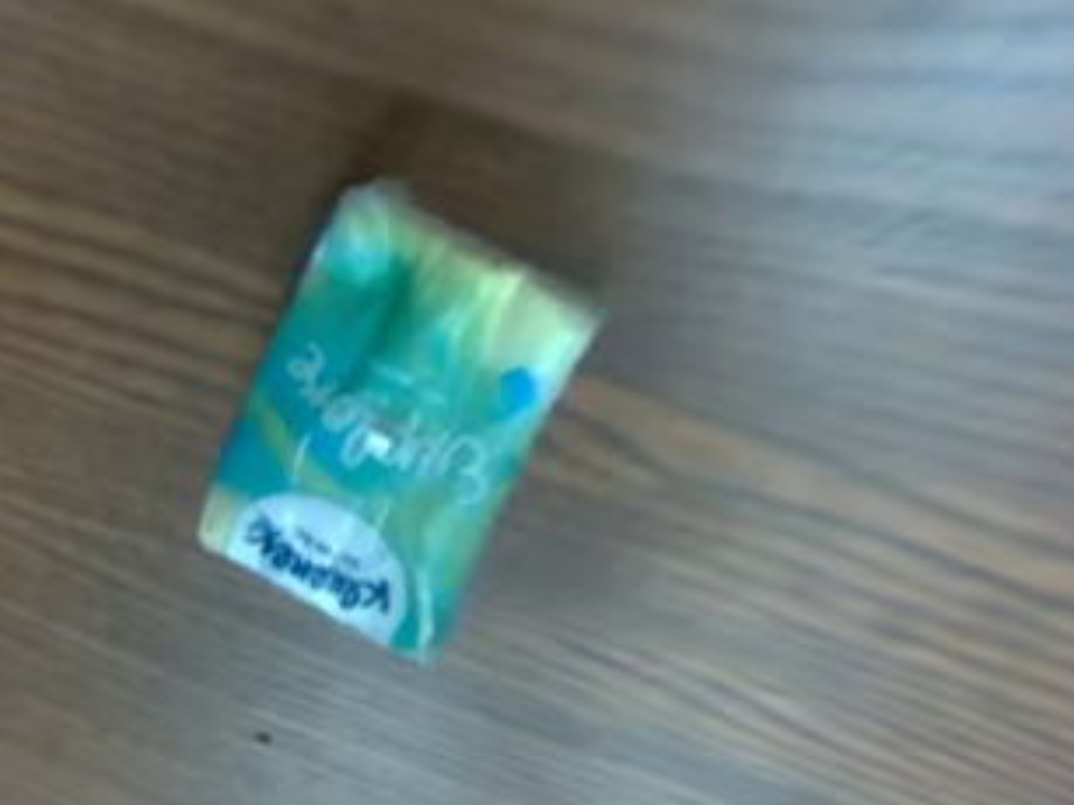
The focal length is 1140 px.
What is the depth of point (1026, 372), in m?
0.203
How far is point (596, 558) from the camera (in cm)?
23.1
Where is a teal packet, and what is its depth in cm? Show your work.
Pixel: (432, 337)
Edges: (302, 600), (477, 242)
Size in pixels = √((477 - 302)² + (600 - 242)²) = 398 px
Real size ≈ 7.3 cm
Distance from the camera = focal length × real size / size in pixels = 1140 × 7.3 / 398 = 20.9 cm
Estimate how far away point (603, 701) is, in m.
0.242
